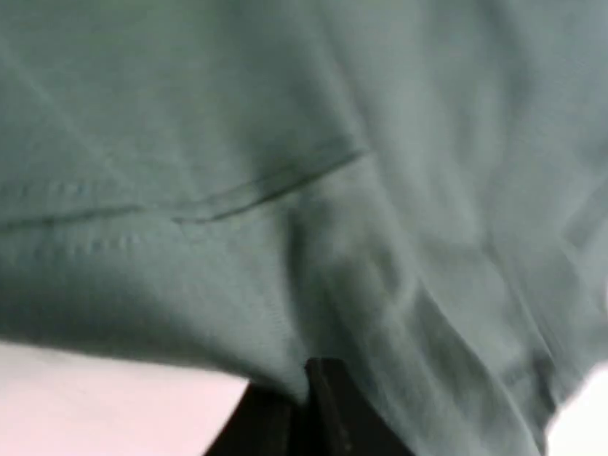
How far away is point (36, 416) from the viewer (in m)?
0.125

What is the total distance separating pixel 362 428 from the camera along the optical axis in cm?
8.9

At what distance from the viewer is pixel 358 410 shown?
0.094 m

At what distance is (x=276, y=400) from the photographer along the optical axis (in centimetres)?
9.7

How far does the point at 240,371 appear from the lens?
147mm

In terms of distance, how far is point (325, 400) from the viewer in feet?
0.318

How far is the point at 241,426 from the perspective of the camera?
9.0 centimetres

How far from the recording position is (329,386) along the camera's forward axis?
101 mm

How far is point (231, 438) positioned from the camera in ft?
0.282
